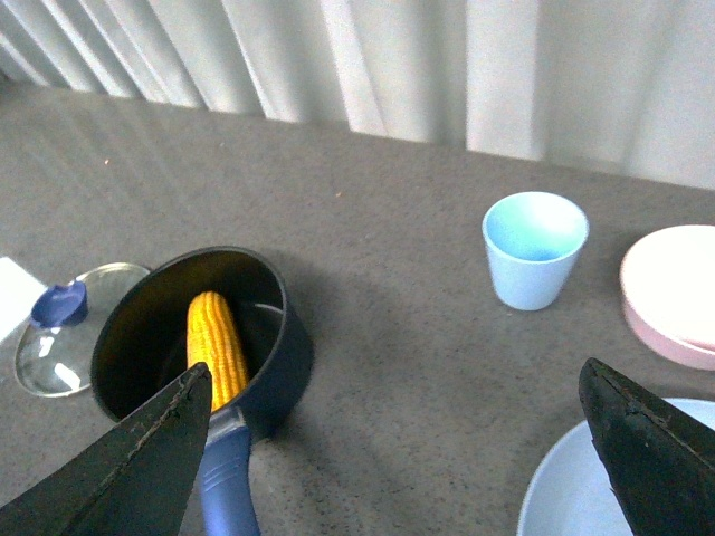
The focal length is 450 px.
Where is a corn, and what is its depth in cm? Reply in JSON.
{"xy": [212, 335], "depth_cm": 38.5}
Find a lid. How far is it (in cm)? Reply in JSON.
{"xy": [68, 317], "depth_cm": 46.9}
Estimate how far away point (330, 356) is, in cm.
40.5
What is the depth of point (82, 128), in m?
0.838
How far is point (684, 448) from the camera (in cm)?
7.1
